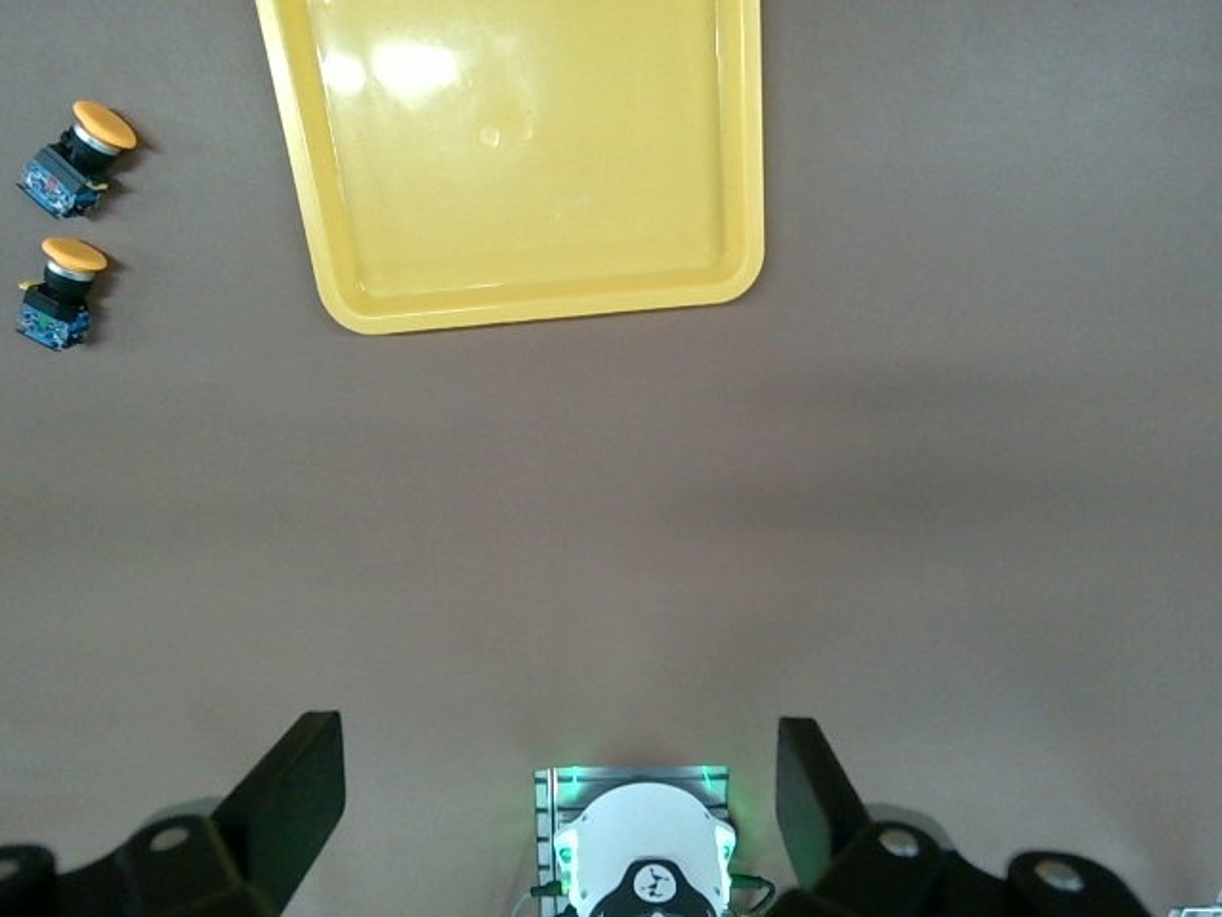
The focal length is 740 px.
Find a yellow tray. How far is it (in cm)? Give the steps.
Position in the image: (526, 153)
Edges: (292, 168), (762, 159)
Size in pixels = √((762 − 292)² + (168 − 159)²) = 470 px
Actual size ≈ 33.8 cm
Distance from the camera = focal length × actual size / size in pixels = 740 × 33.8 / 470 = 53.2 cm
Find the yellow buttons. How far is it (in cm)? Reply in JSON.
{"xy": [60, 293], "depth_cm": 54.7}
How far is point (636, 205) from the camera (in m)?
0.563
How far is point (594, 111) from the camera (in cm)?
53.9
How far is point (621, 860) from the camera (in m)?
0.663
